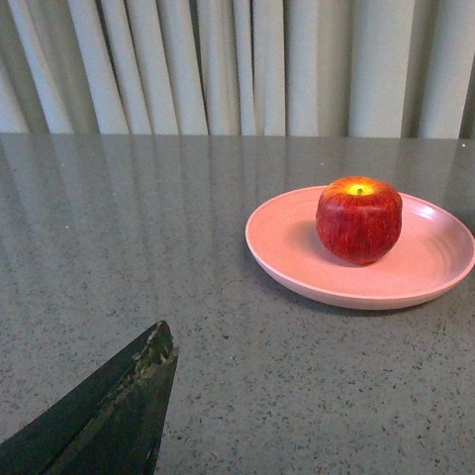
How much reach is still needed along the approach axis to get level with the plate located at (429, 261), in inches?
Around 8.2 in
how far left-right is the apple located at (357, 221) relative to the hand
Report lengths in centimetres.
3.9 cm right
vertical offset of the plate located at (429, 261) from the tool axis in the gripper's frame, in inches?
4.5 in down
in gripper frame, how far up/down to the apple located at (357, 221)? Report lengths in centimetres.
6.7 cm down
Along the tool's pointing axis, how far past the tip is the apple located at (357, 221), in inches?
Around 7.6 in
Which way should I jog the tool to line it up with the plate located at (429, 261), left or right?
Right
